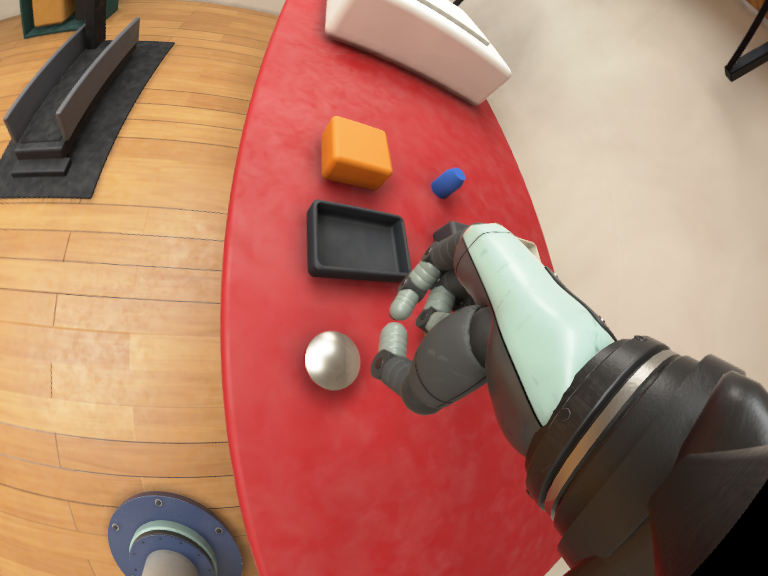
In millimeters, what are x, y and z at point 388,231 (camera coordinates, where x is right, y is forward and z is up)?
(6, 406, 78)

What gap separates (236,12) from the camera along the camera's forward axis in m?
1.379

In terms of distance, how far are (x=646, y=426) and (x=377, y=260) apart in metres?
0.354

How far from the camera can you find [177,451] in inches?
27.59

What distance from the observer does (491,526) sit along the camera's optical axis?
1.151ft

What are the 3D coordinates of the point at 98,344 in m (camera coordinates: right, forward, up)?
(-0.940, 0.651, -0.186)

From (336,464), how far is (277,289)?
19.9 cm

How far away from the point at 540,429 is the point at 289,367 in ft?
0.877

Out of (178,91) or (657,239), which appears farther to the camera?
(178,91)

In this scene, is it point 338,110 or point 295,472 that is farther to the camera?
point 338,110

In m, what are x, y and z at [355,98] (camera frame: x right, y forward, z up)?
(-0.053, 0.477, 0.352)

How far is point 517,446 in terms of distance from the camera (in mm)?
71

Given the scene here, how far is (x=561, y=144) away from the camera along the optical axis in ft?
2.570

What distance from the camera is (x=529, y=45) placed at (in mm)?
824

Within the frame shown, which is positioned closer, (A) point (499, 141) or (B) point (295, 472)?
(B) point (295, 472)

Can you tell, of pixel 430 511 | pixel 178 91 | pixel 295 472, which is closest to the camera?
pixel 295 472

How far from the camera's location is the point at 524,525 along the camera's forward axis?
0.386 metres

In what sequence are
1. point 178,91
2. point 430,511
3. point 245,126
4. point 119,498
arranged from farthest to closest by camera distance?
point 178,91, point 119,498, point 245,126, point 430,511

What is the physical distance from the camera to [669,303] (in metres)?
0.511

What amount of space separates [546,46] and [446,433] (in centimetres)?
131.0

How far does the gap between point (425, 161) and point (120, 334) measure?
1.042 m

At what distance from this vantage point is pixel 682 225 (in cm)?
47.5

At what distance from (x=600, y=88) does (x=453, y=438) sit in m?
1.067
